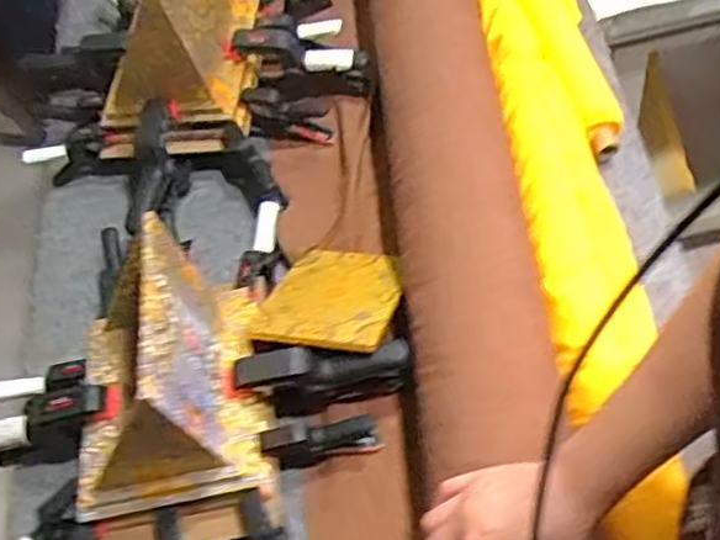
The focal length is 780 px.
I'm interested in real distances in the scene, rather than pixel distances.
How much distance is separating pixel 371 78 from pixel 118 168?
330 millimetres

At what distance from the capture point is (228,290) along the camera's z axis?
0.782 meters

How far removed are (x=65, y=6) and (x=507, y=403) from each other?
0.971 meters

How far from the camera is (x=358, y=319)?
28.95 inches

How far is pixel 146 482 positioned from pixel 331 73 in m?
0.503

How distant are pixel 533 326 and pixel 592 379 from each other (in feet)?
0.290

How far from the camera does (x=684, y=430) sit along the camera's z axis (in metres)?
0.490

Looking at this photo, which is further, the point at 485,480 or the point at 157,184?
the point at 157,184

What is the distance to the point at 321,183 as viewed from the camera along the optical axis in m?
0.958

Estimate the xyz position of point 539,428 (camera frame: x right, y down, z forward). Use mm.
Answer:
(144, 127, 614)

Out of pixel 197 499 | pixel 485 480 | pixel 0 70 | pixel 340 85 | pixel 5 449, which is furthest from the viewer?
pixel 0 70

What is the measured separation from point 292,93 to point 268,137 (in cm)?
6.0

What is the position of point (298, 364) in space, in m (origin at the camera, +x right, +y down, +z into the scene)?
(-0.055, 0.085, 0.702)

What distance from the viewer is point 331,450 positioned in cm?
73.8

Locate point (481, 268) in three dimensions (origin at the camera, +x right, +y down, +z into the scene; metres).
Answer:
(0.111, -0.002, 0.702)

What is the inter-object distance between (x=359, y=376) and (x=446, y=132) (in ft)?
0.891

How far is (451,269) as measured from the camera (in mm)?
701

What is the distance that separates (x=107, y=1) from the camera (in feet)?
3.652

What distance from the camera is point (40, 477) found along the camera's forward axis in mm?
807

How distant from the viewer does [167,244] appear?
64.6 centimetres

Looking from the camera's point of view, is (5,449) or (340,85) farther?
(340,85)

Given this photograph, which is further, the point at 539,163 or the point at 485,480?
the point at 539,163

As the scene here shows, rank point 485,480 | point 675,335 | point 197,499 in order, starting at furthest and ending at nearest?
point 197,499
point 485,480
point 675,335
